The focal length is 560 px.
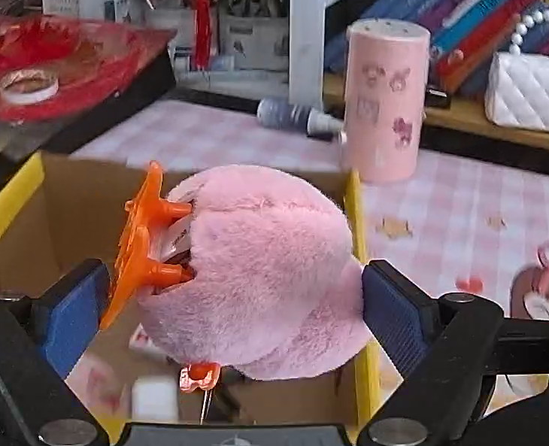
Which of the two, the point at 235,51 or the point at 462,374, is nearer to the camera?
the point at 462,374

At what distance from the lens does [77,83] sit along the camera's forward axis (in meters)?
0.670

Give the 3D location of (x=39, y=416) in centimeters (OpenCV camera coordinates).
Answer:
(-2.7, 2.4, 6.1)

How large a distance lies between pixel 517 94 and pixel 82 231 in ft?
1.638

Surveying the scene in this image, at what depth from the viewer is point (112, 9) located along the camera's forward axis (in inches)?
34.51

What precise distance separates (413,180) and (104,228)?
341 mm

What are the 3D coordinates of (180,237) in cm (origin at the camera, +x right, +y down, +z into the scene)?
(-2.0, 0.3, 12.2)

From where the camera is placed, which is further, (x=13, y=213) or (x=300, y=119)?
(x=300, y=119)

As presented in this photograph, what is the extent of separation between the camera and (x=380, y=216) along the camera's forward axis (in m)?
0.548

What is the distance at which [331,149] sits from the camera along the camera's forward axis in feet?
2.167

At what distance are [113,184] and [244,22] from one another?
52.5 centimetres

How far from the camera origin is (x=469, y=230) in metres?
0.528

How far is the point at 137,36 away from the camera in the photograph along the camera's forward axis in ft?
2.504

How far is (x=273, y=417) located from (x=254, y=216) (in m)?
0.269

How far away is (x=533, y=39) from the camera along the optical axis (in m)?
0.603

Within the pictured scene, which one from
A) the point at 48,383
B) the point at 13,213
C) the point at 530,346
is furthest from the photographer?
the point at 13,213

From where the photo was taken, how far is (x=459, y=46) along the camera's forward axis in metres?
0.667

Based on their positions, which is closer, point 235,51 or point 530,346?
point 530,346

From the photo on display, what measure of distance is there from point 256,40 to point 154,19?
19.1 cm

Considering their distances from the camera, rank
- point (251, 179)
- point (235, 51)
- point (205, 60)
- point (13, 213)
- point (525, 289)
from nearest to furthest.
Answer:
point (251, 179), point (13, 213), point (525, 289), point (205, 60), point (235, 51)

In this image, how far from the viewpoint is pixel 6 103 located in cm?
61.9

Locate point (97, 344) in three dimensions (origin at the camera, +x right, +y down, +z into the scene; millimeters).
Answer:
(-129, 93, 398)

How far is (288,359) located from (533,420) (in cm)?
7.5
